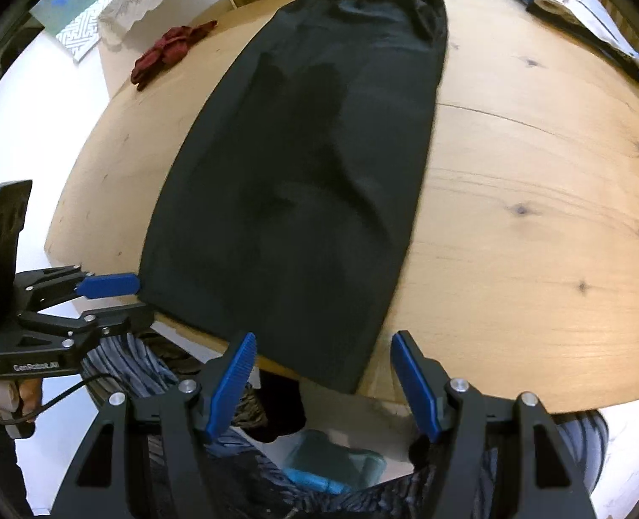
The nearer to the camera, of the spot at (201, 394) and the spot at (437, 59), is the spot at (201, 394).
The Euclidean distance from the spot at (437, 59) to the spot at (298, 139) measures 0.143 meters.
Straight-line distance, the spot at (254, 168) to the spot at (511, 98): 0.204 meters.
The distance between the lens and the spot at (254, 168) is 0.175 meters.
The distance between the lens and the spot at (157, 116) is 0.271 meters.
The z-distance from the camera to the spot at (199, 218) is 0.180 meters.
